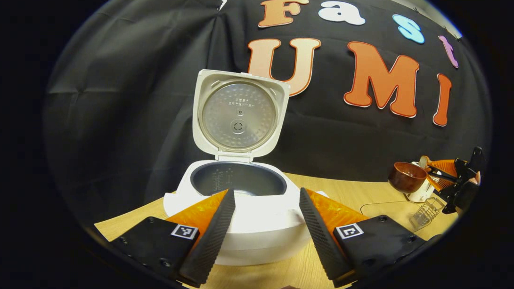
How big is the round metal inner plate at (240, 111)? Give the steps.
Physical span ≈ 19.3 cm
Edge pixels: (203, 123), (275, 108)
Span in pixels = √((275 − 203)² + (123 − 108)²) = 74 px
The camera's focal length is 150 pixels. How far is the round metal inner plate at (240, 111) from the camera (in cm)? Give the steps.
Distance = focal length × physical span ÷ span in pixels = 150 × 19.3 ÷ 74 = 39.1 cm
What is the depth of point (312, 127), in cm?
59.0
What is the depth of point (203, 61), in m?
0.717
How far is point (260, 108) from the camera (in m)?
0.387
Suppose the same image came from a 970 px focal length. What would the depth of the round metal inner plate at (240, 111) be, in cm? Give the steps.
Distance = focal length × physical span ÷ span in pixels = 970 × 19.3 ÷ 74 = 253.0 cm
